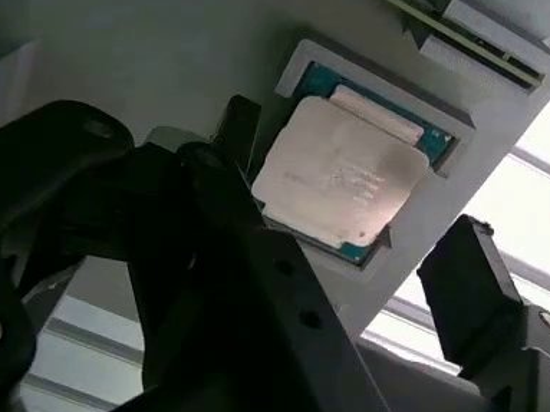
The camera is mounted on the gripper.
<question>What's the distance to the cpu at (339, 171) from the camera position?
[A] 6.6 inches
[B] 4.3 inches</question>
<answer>A</answer>
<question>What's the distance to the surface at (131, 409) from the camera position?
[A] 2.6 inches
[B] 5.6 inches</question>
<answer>A</answer>
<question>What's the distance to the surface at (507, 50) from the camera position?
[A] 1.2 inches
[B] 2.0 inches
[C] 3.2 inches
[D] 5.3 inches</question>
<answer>D</answer>
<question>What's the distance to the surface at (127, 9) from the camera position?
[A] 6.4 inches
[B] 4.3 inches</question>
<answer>A</answer>
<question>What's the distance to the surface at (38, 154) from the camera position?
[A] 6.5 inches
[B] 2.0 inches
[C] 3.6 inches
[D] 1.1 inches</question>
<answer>C</answer>
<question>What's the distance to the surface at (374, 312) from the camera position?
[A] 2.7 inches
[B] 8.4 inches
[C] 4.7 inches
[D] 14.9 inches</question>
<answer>B</answer>
